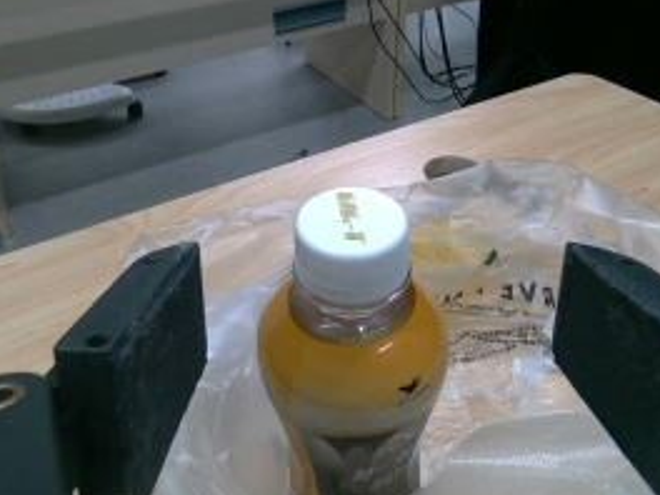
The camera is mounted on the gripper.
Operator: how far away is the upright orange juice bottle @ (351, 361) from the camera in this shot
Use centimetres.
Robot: 14.5 cm
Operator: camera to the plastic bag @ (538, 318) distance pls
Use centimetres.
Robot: 30.7 cm
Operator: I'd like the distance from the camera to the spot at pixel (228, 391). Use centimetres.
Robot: 19.8 cm
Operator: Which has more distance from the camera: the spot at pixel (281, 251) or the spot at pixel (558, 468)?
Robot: the spot at pixel (281, 251)
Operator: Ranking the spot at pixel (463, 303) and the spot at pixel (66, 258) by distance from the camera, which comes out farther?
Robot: the spot at pixel (66, 258)
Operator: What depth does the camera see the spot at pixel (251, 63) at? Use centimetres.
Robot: 209.3 cm
